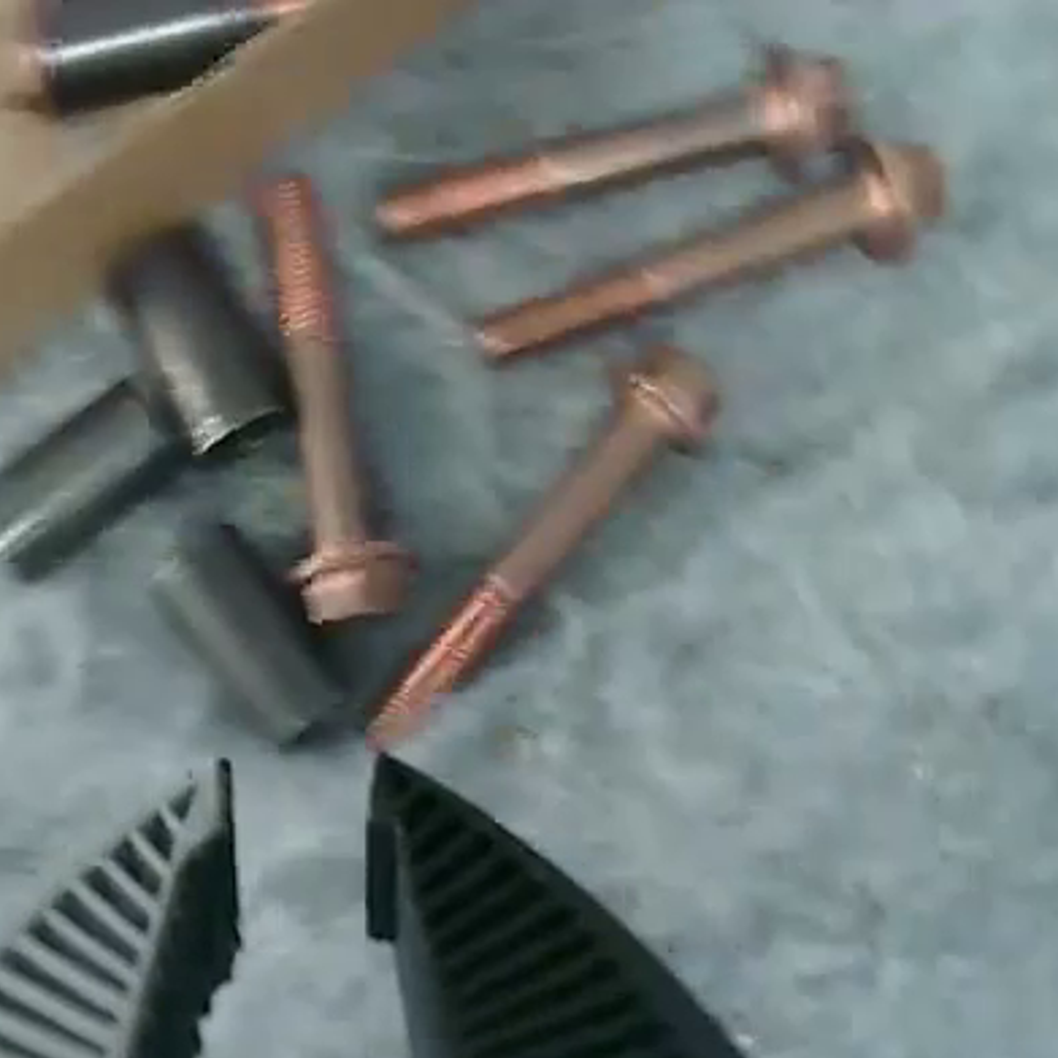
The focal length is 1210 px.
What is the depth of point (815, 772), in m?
0.19
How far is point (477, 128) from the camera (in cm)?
20.9
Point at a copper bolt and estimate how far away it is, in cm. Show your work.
Pixel: (355, 569)
Edges: (315, 194), (357, 614)
Apparent size = sqrt((357 - 315)**2 + (614 - 194)**2) = 422 px
Actual size ~ 7.3 cm
Distance from the camera = focal length * actual size / apparent size = 1210 * 7.3 / 422 = 20.9 cm
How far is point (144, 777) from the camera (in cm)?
21.1
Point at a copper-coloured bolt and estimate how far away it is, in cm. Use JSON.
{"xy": [891, 190], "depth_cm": 18.7}
